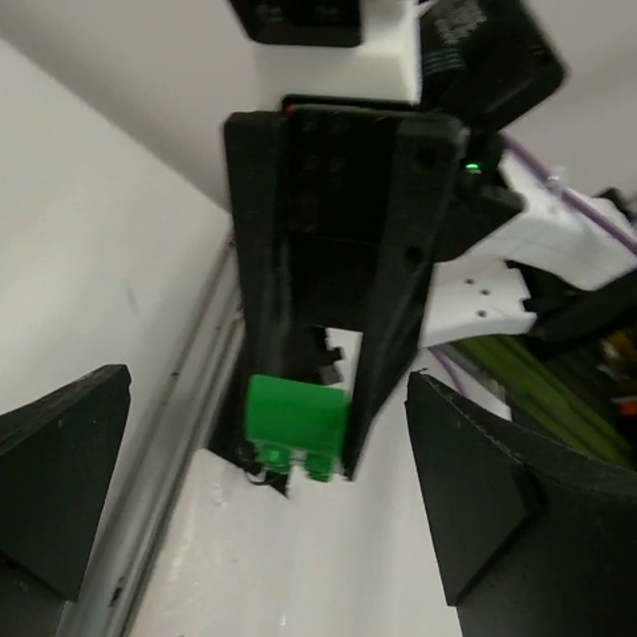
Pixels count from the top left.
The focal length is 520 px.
Q: Is the robot's tool lined up with the small green plastic brick located at x=295, y=418, allowing 0.011 metres of error? Write 1 for yes and 0 for no.
A: 0
